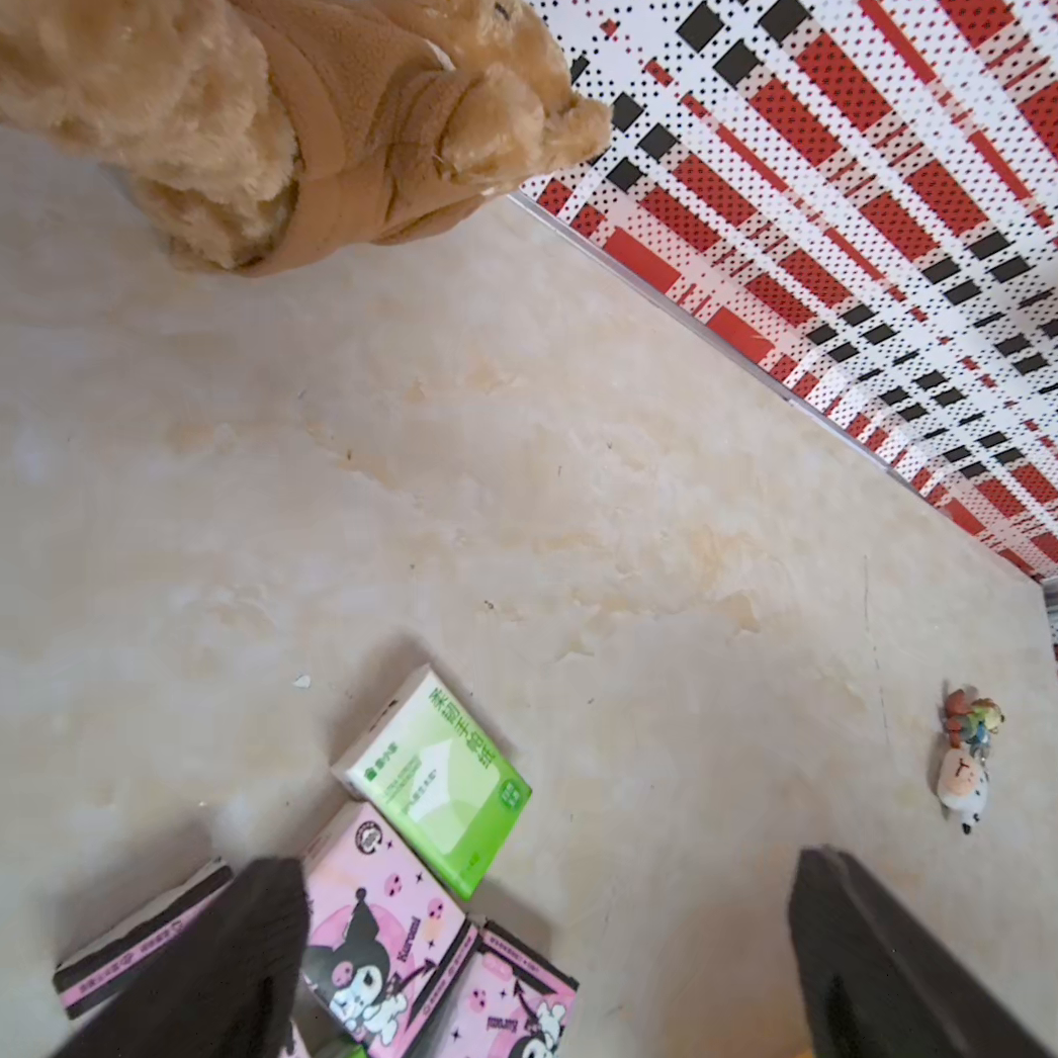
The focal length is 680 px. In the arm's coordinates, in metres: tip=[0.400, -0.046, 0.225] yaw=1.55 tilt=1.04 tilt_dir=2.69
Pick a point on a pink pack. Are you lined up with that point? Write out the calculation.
Pink pack: pixel (391, 934)
Where the gripper would land, going straight down: (212, 855)
Gap right in the image ≈ 0.063 m
Gap up in the image ≈ -0.026 m
Image right, in the arm's axes = (cos(yaw), sin(yaw)) = (cos(1.55), sin(1.55)) = (0.021, 1.000)
Image up, in the arm's axes = (-sin(yaw), cos(yaw)) = (-1.000, 0.021)
Move = gap right × image right + gap up × image up = 0.063 × (0.021, 1.000) + (-0.026) × (-1.000, 0.021) = (0.027, 0.062) m
Target = tip + move = (0.400, -0.046) + (0.027, 0.062) = (0.427, 0.016) m
Length of the move = √(0.027² + 0.062²) = 0.068 m
Lined up (within 0.02 m)? 0.068 ≥ 0.02, so no
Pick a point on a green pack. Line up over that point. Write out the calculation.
Green pack: pixel (426, 766)
Where the gripper would land, going straight down: (212, 855)
Gap right in the image ≈ 0.071 m
Gap up in the image ≈ 0.030 m
Image right, in the arm's axes = (cos(yaw), sin(yaw)) = (cos(1.55), sin(1.55)) = (0.021, 1.000)
Image up, in the arm's axes = (-sin(yaw), cos(yaw)) = (-1.000, 0.021)
Move = gap right × image right + gap up × image up = 0.071 × (0.021, 1.000) + 0.030 × (-1.000, 0.021) = (-0.029, 0.072) m
Target = tip + move = (0.400, -0.046) + (-0.029, 0.072) = (0.371, 0.026) m
Length of the move = √((-0.029)² + 0.072²) = 0.078 m
Lined up to begin with (within 0.02 m)? 0.078 ≥ 0.02, so no
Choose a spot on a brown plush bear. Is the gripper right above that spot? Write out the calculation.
Brown plush bear: pixel (304, 120)
Where the gripper would land, going straight down: (212, 855)
Gap right in the image ≈ -0.034 m (measured in the arm's xy plane; from this camera angle, the point appears right of the landing spot)
Gap up in the image ≈ 0.230 m
Image right, in the arm's axes = (cos(yaw), sin(yaw)) = (cos(1.55), sin(1.55)) = (0.021, 1.000)
Image up, in the arm's axes = (-sin(yaw), cos(yaw)) = (-1.000, 0.021)
Move = gap right × image right + gap up × image up = -0.034 × (0.021, 1.000) + 0.230 × (-1.000, 0.021) = (-0.231, -0.029) m
Target = tip + move = (0.400, -0.046) + (-0.231, -0.029) = (0.169, -0.075) m
Length of the move = √((-0.231)² + (-0.029)²) = 0.233 m
Lined up (within 0.02 m)? 0.233 ≥ 0.02, so no
